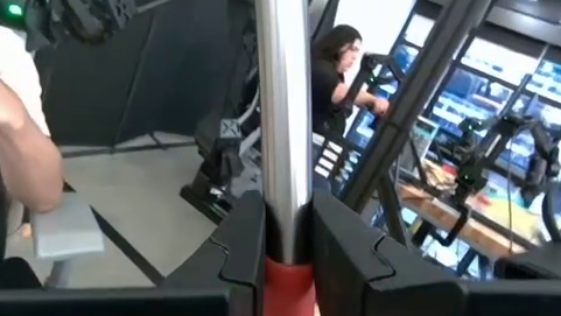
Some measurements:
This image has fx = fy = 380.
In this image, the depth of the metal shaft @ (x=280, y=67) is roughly 0.09 metres.
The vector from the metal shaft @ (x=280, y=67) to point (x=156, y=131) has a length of 3.09 metres.
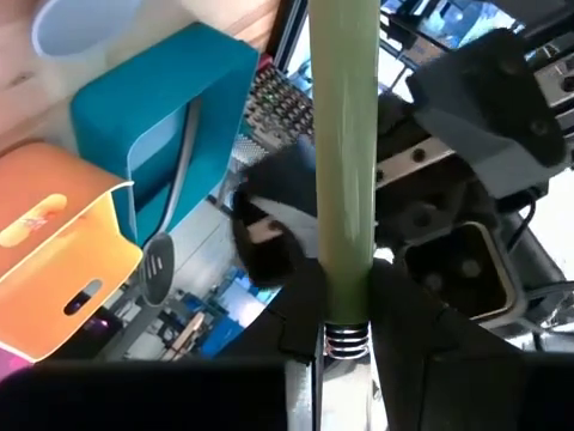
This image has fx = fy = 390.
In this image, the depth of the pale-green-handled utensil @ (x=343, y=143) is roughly 0.08 metres.
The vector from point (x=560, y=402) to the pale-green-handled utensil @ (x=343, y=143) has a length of 0.06 metres.
